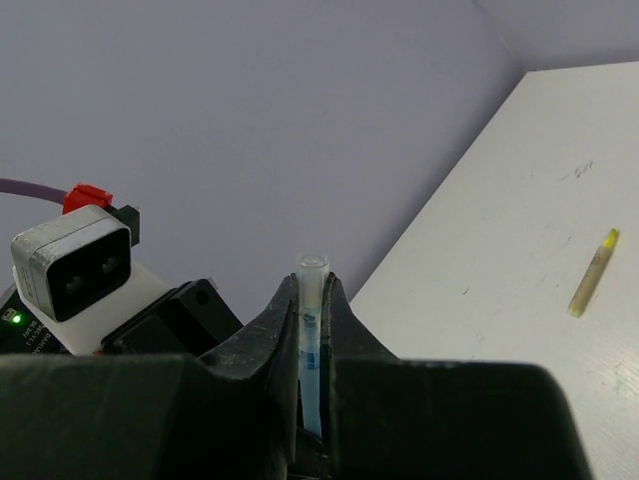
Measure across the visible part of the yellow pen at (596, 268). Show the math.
Physical size ≈ 10.6 cm
Edge pixels: (573, 315), (616, 229)
Apparent size = √((616 − 573)² + (315 − 229)²) = 96 px
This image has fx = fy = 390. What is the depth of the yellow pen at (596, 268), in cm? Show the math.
Distance from the camera = focal length × physical size / apparent size = 390 × 10.6 / 96 = 43.1 cm
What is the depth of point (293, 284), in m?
0.13
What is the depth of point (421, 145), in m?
0.74
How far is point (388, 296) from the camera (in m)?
0.68
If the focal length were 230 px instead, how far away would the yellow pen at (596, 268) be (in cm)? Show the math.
Distance from the camera = focal length × physical size / apparent size = 230 × 10.6 / 96 = 25.4 cm
